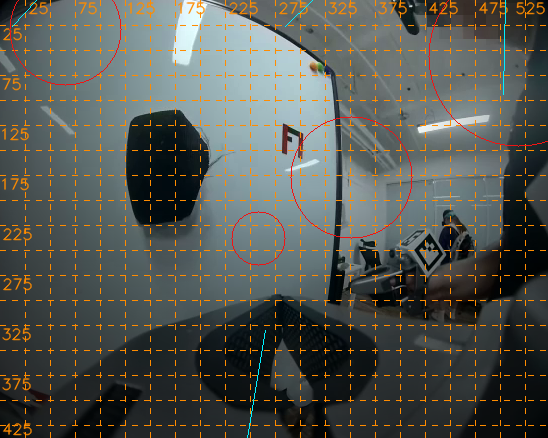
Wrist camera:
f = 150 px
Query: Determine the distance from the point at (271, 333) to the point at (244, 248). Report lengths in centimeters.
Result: 13.3 cm.
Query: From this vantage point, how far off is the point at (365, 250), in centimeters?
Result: 252.0 cm.
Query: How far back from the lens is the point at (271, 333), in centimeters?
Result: 8.6 cm.
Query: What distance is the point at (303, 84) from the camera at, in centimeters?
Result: 27.2 cm.
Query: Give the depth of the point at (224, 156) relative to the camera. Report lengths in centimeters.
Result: 19.0 cm.
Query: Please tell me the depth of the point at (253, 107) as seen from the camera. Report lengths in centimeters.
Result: 21.0 cm.
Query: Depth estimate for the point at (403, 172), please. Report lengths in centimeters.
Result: 263.0 cm.
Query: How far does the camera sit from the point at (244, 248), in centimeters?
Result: 20.8 cm.
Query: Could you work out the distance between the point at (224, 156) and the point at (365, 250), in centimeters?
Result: 300.1 cm.
